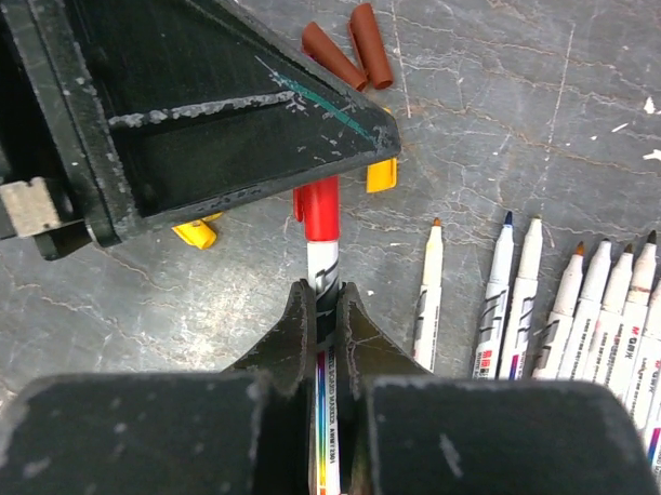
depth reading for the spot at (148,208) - 93 mm
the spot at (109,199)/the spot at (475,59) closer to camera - the spot at (109,199)
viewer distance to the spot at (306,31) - 212 mm
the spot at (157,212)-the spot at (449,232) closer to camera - the spot at (157,212)
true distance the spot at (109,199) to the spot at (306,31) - 165 mm
